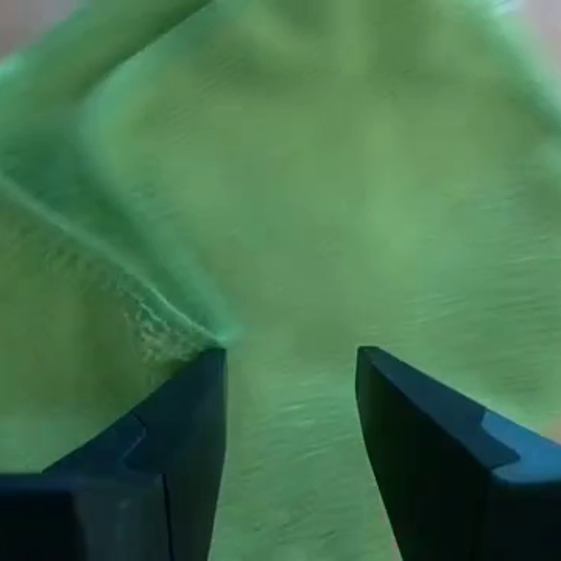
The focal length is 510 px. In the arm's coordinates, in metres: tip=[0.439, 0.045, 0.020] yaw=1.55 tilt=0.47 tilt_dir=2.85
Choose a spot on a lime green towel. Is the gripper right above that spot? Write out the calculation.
Lime green towel: at (292, 179)
Going straight down, the gripper lands at: (272, 361)
Error right in the picture ≈ 0.005 m
Error up in the picture ≈ 0.051 m
Picture right, in the arm's axes = (cos(yaw), sin(yaw)) = (cos(1.55), sin(1.55)) = (0.021, 1.000)
Picture up, in the arm's axes = (-sin(yaw), cos(yaw)) = (-1.000, 0.021)
Move = error right · picture right + error up · picture up = 0.005 · (0.021, 1.000) + 0.051 · (-1.000, 0.021) = (-0.051, 0.006) m
New position = tip + move = (0.439, 0.045) + (-0.051, 0.006) = (0.388, 0.051) m
Distance to move = √((-0.051)² + 0.006²) = 0.051 m
Lined up (within 0.02 m)? 0.051 ≥ 0.02, so no
